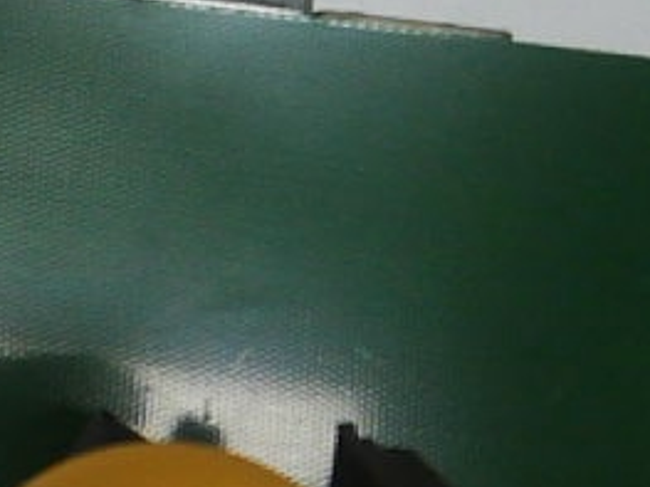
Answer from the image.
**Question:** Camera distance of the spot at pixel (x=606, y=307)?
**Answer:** The spot at pixel (x=606, y=307) sits about 20 cm away.

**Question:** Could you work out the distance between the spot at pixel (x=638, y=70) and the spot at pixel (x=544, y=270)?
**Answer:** Estimated: 4 cm.

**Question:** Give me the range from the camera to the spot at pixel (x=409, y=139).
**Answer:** 19 cm from the camera.

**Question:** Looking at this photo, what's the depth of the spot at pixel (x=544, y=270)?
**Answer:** Its depth is about 20 cm.

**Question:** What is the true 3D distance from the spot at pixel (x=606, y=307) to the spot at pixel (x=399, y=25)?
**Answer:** Straight line: 5 cm.

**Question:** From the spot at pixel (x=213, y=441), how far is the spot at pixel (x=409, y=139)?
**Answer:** Roughly 6 cm in a straight line.

